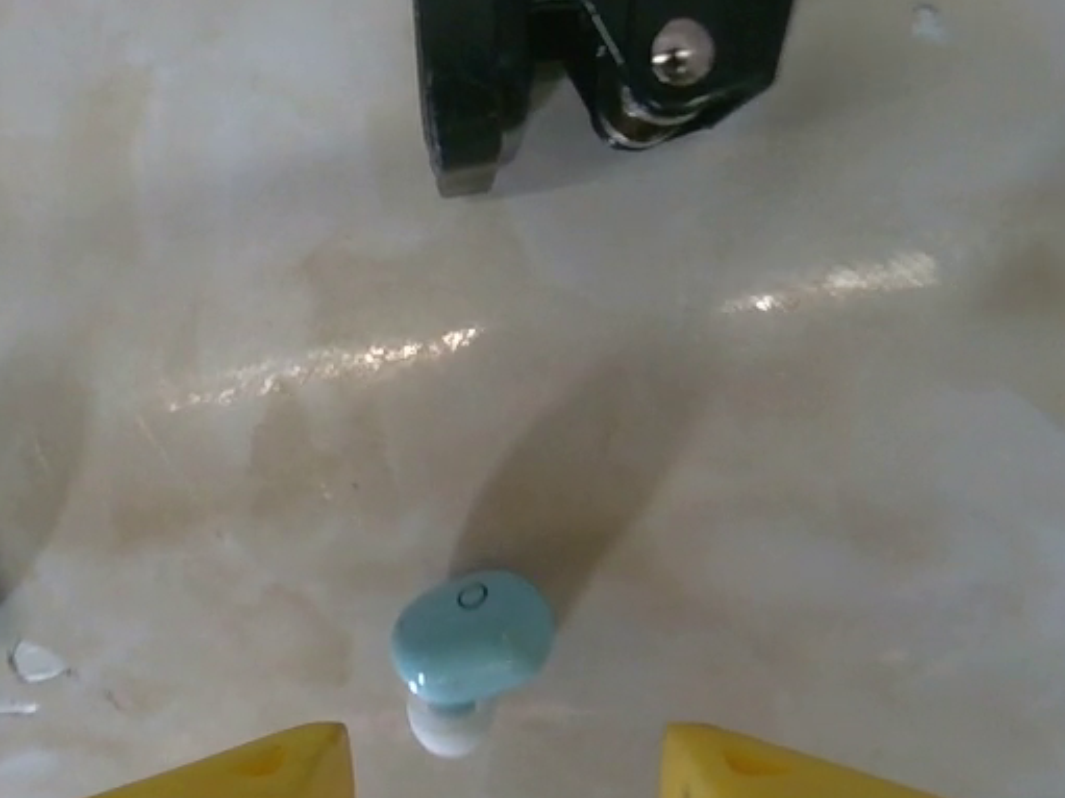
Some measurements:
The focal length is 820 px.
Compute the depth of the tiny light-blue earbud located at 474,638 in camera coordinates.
4.2 in
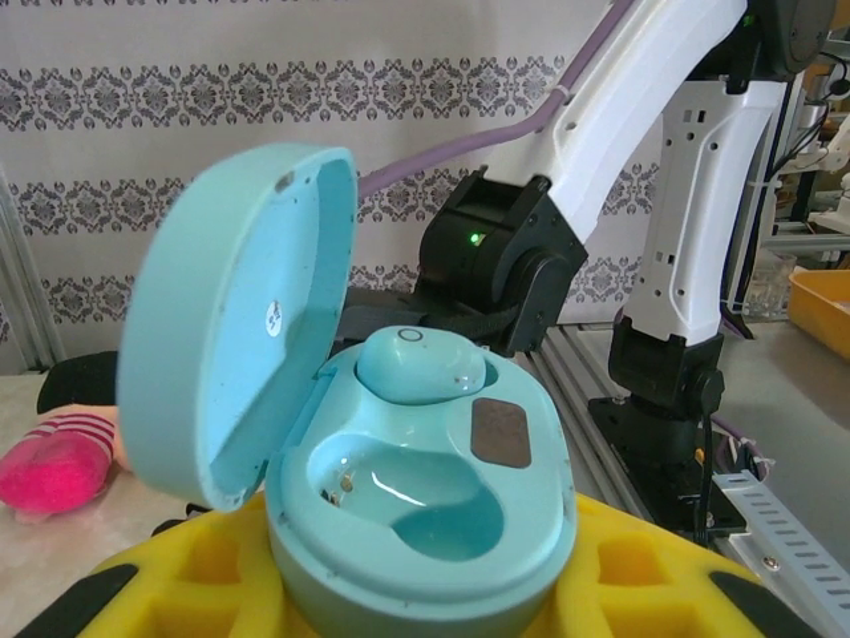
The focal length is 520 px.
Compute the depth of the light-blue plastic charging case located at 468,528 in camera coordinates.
2.6 in
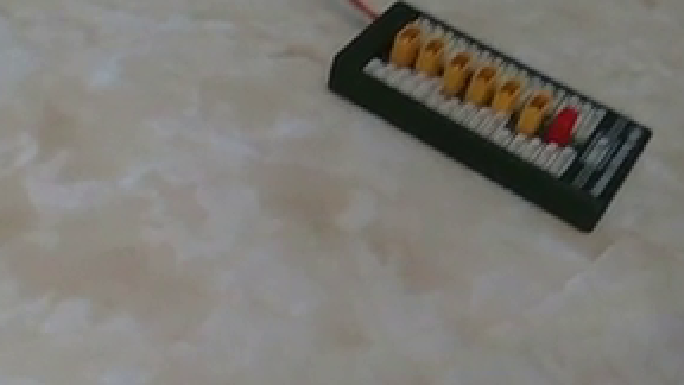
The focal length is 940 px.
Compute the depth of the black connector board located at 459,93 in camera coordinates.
17.5 in
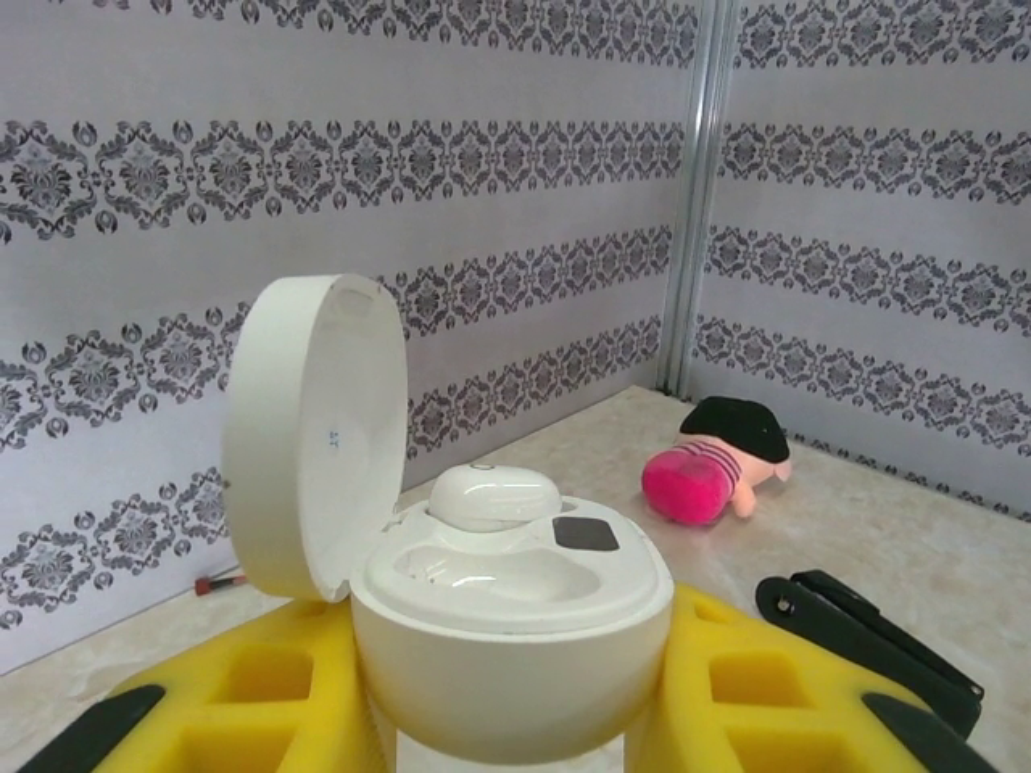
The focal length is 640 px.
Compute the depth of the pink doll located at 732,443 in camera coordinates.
26.2 in
